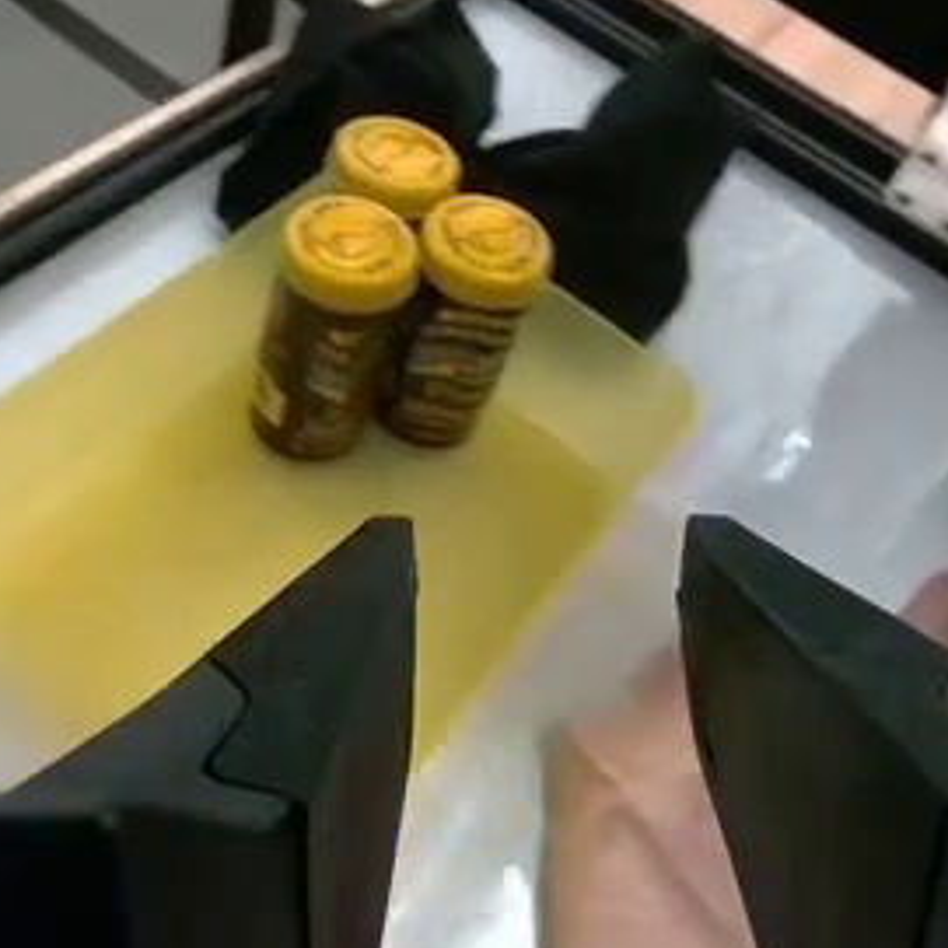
The yellow-lidded spice jar at (351, 243) width?
Options: 0.069 m | 0.031 m | 0.046 m | 0.020 m
0.046 m
Which would the camera see as farther away: the pink cloth at (645, 932) or the yellow tray at (103, 522)?
Options: the pink cloth | the yellow tray
the yellow tray
